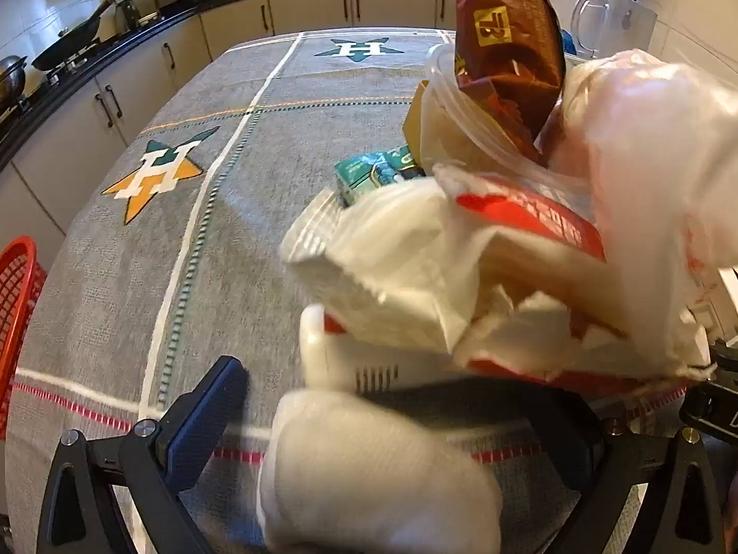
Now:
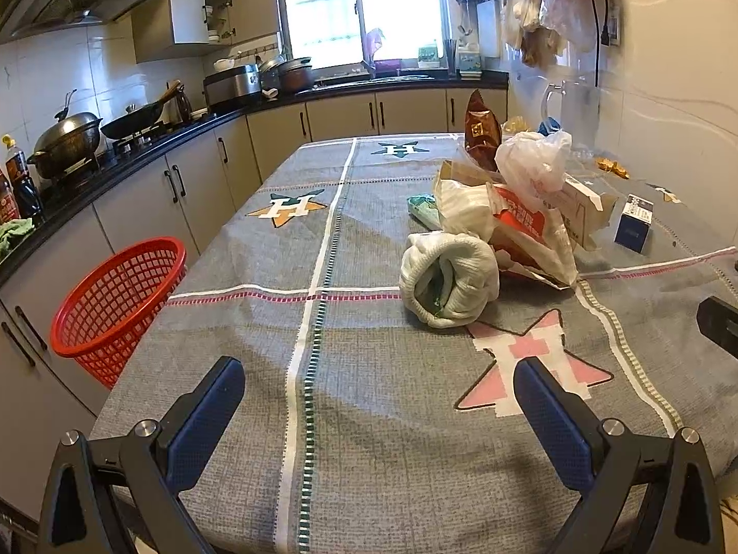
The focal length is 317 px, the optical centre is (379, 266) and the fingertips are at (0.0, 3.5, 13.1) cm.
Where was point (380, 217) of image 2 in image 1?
[284, 198]
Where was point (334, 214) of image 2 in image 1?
[207, 192]
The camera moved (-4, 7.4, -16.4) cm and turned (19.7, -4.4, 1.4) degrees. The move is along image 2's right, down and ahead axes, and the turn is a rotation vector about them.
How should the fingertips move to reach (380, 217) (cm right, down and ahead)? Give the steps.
Same point in image 1: (284, 198)
Lens distortion: small
Corrected for the turn = (284, 198) rotated by (-19.7, 4.4, -1.4) degrees = (311, 311)
Parallax in y = 311 - 217 = 94 px
Pixels from centre = 311 - 266 = 45 px
Depth = (focal length × move down - pixels from centre × move ahead) / parallax = (317 × 7.4 - 45 × (-16.4)) / 94 = (2345.8 - (-738)) / 94 = 3083.8 / 94 = 32.8 cm
Right of the camera = (x - centre x) × depth / focal length = (380 - 379) × 32.8 / 317 = 0.1 cm
Down from the camera = (y - centre y) × depth / focal length = (217 - 266) × 32.8 / 317 = -5.1 cm
From the fingertips = (right, down, depth) - fingertips = (0.1, -5.1, 32.8) - (0.0, 3.5, 13.1) = (0.1, -8.6, 19.7) cm
Would the fingertips close on that exact spot? no
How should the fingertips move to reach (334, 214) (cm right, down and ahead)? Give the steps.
Same point in image 1: (207, 192)
Lens distortion: too large to triangulate
Estimated depth ≈ 34.5 cm
Right of the camera = (x - centre x) × depth / focal length = (334 - 379) × 34.5 / 317 = -4.9 cm
Down from the camera = (y - centre y) × depth / focal length = (214 - 266) × 34.5 / 317 = -5.7 cm
From the fingertips = (right, down, depth) - fingertips = (-4.9, -5.7, 34.5) - (0.0, 3.5, 13.1) = (-4.9, -9.2, 21.4) cm
Would the fingertips close on that exact spot? no
